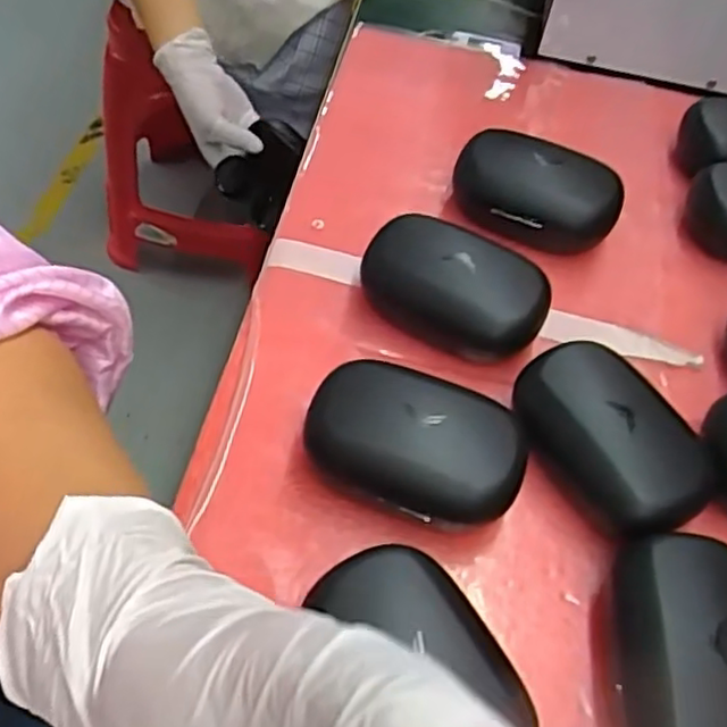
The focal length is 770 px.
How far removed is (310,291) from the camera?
0.378m

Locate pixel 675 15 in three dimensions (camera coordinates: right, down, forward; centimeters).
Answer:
(18.6, -20.8, 45.7)

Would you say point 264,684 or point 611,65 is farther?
point 611,65

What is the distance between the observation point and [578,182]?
38.3cm

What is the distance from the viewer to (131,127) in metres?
1.303

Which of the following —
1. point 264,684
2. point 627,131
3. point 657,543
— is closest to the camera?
point 264,684

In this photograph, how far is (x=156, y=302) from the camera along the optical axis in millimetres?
1439

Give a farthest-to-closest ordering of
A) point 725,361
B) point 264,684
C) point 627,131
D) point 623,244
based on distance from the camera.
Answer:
1. point 627,131
2. point 623,244
3. point 725,361
4. point 264,684

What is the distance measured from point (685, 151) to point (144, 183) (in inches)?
53.53

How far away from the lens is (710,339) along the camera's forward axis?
1.241ft

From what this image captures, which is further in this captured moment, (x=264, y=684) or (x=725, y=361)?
(x=725, y=361)

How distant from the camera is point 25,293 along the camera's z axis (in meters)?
0.256

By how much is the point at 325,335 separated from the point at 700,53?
309mm

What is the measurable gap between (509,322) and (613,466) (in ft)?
0.260

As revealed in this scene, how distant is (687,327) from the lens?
15.12 inches

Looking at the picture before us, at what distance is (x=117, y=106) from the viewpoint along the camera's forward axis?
1.220 m

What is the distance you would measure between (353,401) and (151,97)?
3.277 feet

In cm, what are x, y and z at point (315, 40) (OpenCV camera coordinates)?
(-6.1, -40.6, 96.3)

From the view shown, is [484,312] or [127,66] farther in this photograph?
[127,66]

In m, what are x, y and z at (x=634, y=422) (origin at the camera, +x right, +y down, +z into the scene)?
(0.107, 0.023, 0.302)

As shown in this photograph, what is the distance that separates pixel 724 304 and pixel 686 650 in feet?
0.651

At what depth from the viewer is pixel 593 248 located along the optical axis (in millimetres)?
404

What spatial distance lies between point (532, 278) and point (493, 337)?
32 millimetres
